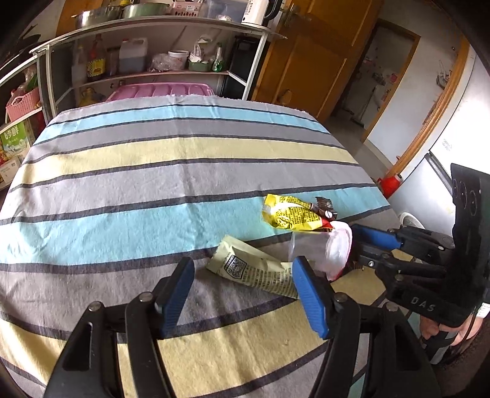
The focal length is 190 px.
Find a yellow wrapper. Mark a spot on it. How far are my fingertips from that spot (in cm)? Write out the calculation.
Where the fingertips would meet: pixel (242, 259), depth ≈ 13.1 cm
Yellow wrapper: pixel (291, 213), depth ≈ 15.4 cm
Forward = object depth - fingertip depth = 15.4 - 13.1 = 2.3 cm
Right of the fingertips ≈ 4.1 cm
Down from the fingertips ≈ -3.2 cm
Distance = sqrt(forward^2 + right^2 + down^2) = sqrt(2.3^2 + 4.1^2 + (-3.2)^2) = 5.7 cm
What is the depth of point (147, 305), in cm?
6.7
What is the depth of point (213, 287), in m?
0.12
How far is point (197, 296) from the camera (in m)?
0.12
